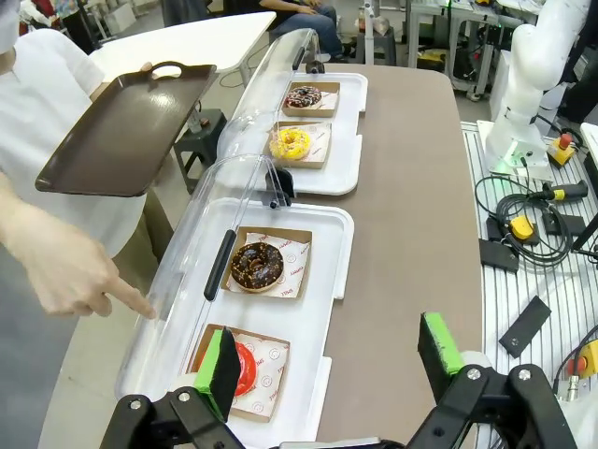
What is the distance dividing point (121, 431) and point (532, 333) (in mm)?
771

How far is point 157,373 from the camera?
0.348 metres

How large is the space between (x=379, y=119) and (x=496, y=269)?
468mm

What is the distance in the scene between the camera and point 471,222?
24.20 inches

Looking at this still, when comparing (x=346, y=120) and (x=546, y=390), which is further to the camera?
(x=346, y=120)

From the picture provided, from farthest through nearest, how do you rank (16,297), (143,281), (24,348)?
1. (16,297)
2. (24,348)
3. (143,281)

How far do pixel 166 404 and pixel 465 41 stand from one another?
3123 mm

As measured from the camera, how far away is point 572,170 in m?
0.822

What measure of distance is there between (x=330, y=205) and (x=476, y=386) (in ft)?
1.970

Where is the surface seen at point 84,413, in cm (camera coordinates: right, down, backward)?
(-105.7, 91.7, -126.5)

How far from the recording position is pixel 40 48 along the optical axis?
47.7 cm

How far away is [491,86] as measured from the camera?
213.9cm

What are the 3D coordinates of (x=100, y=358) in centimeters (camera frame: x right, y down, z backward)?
(-100.1, 65.9, -143.2)

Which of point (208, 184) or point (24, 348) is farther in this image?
point (24, 348)

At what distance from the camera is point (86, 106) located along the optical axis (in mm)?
629

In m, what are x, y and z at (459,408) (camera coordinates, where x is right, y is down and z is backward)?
(0.044, 0.048, -0.075)

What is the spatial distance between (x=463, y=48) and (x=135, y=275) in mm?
2797

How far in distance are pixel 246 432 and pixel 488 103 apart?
2.670 m

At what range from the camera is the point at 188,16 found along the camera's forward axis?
292.3 cm

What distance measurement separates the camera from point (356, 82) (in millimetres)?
879

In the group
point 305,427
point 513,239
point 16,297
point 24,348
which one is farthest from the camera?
point 16,297

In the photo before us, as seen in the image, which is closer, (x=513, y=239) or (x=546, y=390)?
(x=546, y=390)

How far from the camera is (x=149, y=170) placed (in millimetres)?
486
